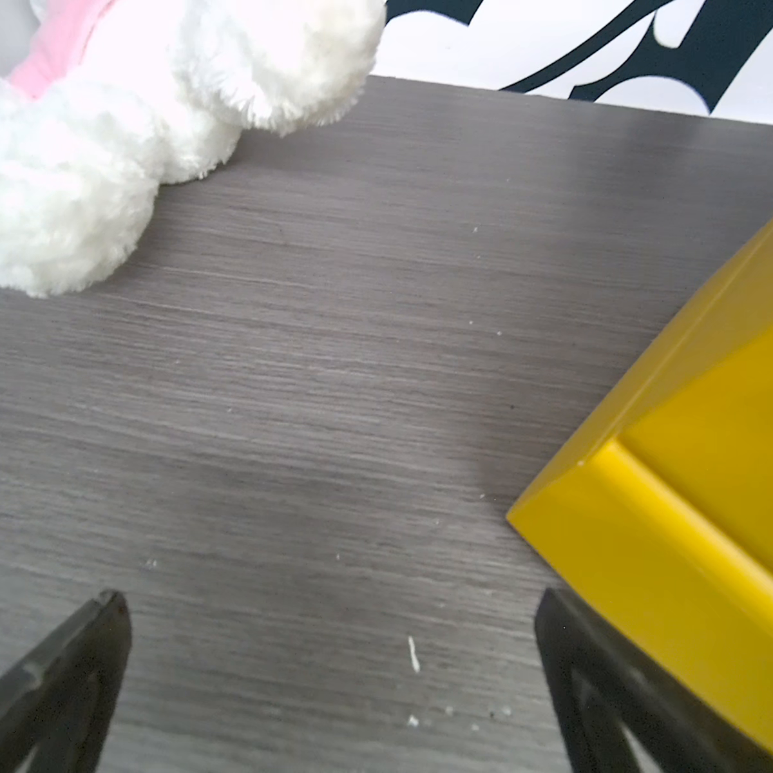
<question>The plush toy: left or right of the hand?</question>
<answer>left</answer>
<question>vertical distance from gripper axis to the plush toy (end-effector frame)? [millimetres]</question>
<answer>up 107 mm</answer>
